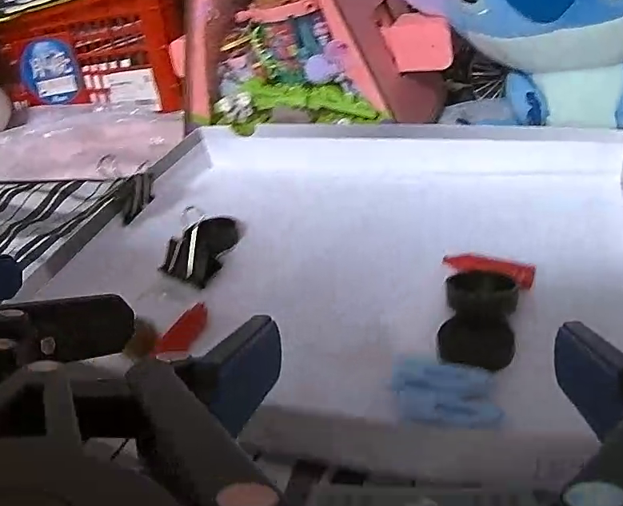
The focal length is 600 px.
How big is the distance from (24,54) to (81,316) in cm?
51.8

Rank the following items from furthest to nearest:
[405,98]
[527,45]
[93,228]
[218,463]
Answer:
1. [405,98]
2. [93,228]
3. [527,45]
4. [218,463]

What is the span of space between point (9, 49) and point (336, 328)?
0.558m

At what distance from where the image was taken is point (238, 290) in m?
0.312

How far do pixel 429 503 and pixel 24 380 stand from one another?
0.064 meters

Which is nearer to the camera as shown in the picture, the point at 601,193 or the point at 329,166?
the point at 601,193

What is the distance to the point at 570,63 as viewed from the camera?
0.310m

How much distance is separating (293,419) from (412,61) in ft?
0.871

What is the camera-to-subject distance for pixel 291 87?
0.411 meters

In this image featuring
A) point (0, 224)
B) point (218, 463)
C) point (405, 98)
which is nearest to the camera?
point (218, 463)

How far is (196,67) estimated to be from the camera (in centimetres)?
41.5

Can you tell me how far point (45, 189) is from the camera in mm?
462

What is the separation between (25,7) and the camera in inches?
20.85

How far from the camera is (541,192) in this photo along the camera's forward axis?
0.328 m

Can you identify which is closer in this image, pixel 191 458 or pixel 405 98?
pixel 191 458

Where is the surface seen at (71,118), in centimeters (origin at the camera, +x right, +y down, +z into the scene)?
(-25.0, -12.9, 56.7)

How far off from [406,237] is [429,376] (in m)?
0.108

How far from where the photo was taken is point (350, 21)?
0.349m

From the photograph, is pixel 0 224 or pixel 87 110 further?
pixel 87 110

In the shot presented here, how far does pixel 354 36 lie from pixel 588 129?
6.08 inches

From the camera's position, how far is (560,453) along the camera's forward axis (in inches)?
6.62

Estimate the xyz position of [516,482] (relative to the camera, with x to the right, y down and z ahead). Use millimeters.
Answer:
(65, 79, 181)

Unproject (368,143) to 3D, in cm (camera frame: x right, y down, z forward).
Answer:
(3.6, -7.1, 37.9)
